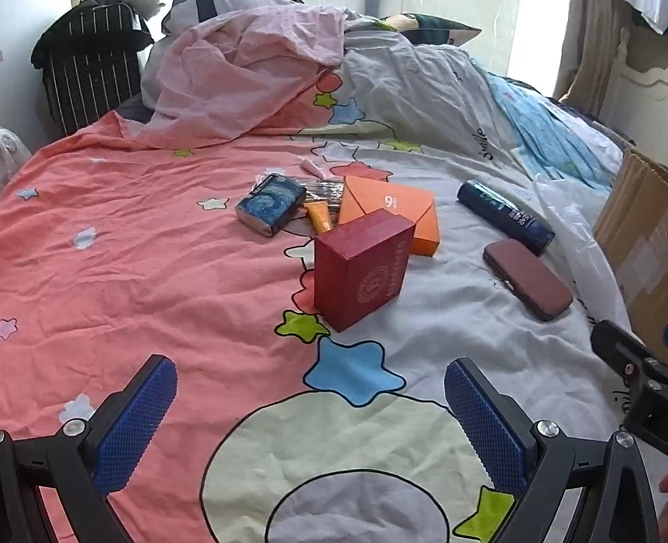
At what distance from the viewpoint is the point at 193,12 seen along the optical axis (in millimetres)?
430

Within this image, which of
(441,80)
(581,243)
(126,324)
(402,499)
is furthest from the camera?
(441,80)

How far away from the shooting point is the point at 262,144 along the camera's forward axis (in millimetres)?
454

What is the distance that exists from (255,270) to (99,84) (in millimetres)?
818

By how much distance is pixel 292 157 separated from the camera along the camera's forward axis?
43.0 cm

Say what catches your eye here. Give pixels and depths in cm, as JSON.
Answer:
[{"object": "small blue patterned box", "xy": [270, 211], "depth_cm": 30.4}, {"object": "maroon zip case", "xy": [527, 278], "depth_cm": 28.2}, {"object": "orange envelope-style box", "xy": [404, 199], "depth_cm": 32.6}, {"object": "dark red box", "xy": [361, 269], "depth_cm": 20.9}, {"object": "orange tube", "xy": [320, 216], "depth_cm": 32.0}, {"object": "dark blue bottle", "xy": [505, 216], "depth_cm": 34.6}]

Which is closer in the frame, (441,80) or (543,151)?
(441,80)

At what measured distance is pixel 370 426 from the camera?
18.9 cm

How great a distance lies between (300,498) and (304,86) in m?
0.554

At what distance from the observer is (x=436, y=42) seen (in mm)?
764

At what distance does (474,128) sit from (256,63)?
395 mm

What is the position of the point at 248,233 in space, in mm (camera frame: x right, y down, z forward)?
(-82, -36, 306)

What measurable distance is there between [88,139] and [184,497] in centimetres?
54.4

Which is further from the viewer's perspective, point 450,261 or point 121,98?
point 121,98

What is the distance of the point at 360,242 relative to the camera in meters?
0.208

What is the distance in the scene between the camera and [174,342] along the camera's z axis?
21.5 cm

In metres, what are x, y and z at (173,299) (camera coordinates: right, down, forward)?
(-0.127, 0.023, 0.236)

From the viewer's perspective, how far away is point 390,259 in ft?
0.743
